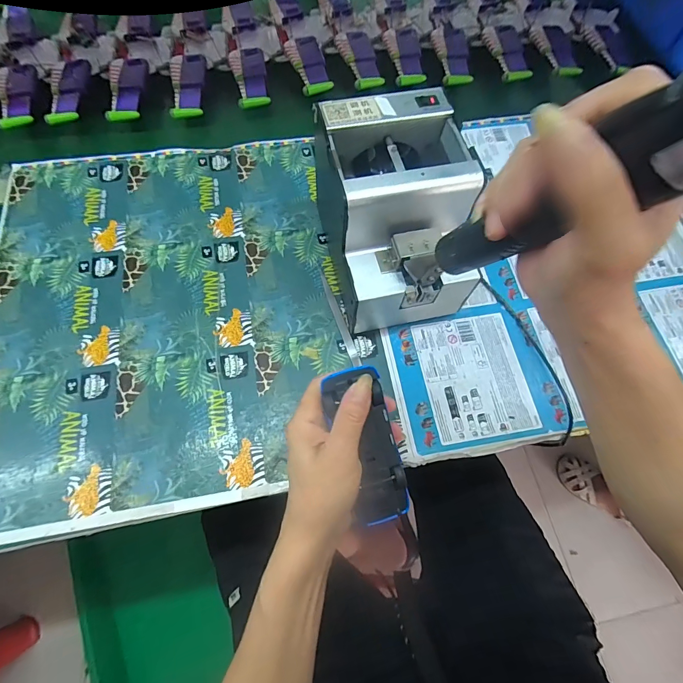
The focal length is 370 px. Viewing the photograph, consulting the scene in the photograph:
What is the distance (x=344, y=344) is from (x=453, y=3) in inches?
25.41

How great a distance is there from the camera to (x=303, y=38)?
1.845 ft

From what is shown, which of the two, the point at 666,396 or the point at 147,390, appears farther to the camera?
the point at 147,390

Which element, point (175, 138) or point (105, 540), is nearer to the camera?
point (175, 138)

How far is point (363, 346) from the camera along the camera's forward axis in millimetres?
402

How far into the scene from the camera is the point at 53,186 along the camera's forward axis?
0.464 metres

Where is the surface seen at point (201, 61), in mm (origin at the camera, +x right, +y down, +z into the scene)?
(-207, -416, 541)

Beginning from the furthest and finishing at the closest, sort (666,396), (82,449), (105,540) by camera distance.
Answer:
(105,540) → (82,449) → (666,396)

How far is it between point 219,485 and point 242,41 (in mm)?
650

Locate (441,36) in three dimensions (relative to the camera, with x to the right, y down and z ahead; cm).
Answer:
(16.0, -48.8, 58.5)

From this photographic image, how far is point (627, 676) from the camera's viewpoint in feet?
2.918

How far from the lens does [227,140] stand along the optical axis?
21.83 inches

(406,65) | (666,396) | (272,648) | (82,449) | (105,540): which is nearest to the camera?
(666,396)

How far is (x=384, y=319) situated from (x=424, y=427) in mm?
127

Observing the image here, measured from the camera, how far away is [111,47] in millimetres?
541

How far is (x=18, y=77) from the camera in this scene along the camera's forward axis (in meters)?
0.513

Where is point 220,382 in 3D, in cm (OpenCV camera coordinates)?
(-12.6, 4.3, 38.1)

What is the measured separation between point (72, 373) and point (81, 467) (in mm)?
98

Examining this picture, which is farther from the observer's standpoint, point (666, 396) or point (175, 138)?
point (175, 138)

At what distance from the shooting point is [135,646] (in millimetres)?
877

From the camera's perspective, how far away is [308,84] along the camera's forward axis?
530 millimetres

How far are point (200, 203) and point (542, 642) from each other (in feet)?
2.100

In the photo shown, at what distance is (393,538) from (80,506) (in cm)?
72.2
